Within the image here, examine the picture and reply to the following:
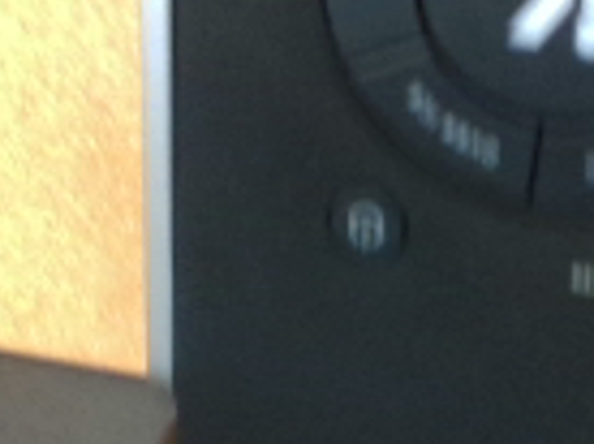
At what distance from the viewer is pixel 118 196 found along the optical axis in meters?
0.589

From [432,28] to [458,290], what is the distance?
43mm

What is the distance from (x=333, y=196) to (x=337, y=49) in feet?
0.079

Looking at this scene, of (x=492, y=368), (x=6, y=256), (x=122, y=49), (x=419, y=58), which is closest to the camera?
(x=419, y=58)

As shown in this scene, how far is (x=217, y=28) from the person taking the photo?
0.617 feet

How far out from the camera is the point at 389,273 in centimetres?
20.0

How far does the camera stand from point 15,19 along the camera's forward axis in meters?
0.560

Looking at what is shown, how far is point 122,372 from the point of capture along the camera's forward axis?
641 mm

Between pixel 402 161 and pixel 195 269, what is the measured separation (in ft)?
0.135

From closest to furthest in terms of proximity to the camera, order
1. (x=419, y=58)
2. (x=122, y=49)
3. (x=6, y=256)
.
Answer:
(x=419, y=58), (x=122, y=49), (x=6, y=256)

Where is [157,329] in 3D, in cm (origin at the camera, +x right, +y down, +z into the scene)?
(-2.3, 1.8, 22.0)

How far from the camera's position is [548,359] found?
200 mm

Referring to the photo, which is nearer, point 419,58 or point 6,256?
point 419,58

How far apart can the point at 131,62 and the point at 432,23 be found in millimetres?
388

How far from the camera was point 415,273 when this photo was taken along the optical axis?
0.653 feet

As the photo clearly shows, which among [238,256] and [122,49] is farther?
[122,49]

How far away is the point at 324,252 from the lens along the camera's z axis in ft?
0.663

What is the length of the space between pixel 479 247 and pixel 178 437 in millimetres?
69

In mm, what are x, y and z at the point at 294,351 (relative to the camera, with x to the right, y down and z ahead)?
(0, 21, 213)

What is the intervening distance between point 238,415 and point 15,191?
400 millimetres

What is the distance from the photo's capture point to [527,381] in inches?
8.01

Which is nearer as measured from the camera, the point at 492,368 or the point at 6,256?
the point at 492,368

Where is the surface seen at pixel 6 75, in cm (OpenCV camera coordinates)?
(-12.3, -6.2, 57.4)
